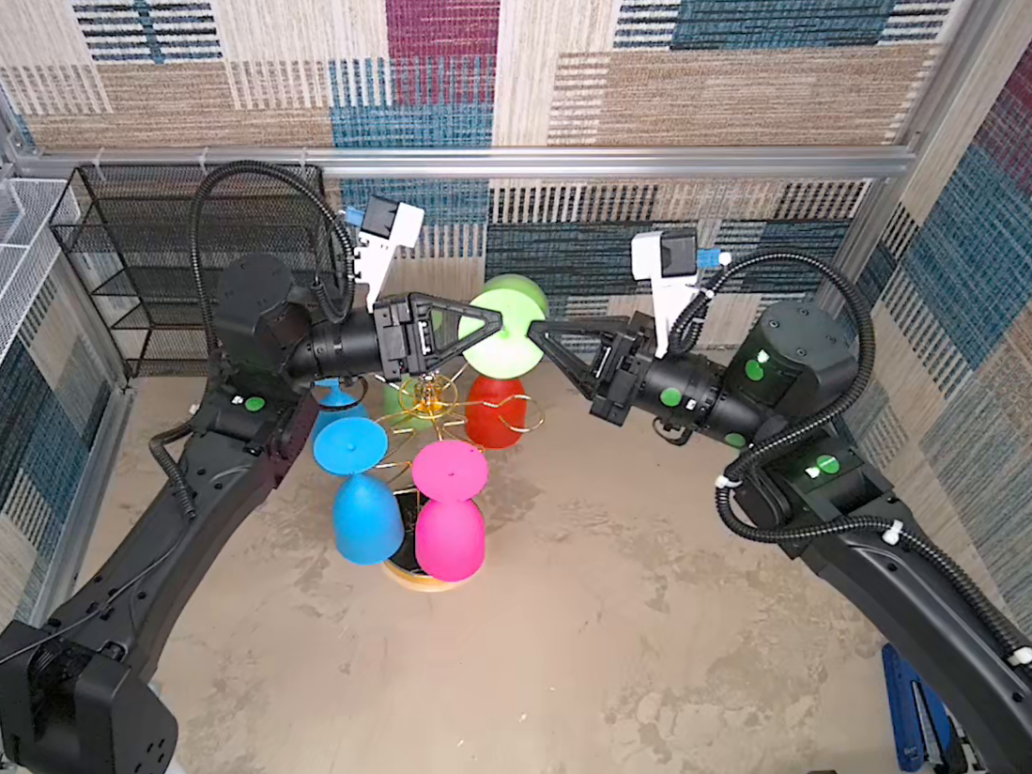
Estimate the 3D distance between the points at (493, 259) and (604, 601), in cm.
54.2
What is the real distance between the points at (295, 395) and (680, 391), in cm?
30.1
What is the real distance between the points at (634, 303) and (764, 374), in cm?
73.7
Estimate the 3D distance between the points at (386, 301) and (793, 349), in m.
0.292
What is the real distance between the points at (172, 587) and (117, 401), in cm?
87.5
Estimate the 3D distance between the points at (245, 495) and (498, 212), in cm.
68.0
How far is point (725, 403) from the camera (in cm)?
54.0
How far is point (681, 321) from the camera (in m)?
0.535
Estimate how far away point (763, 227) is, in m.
1.080
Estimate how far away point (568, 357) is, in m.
0.600
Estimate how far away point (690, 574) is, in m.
0.971
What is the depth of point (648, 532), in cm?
101.8
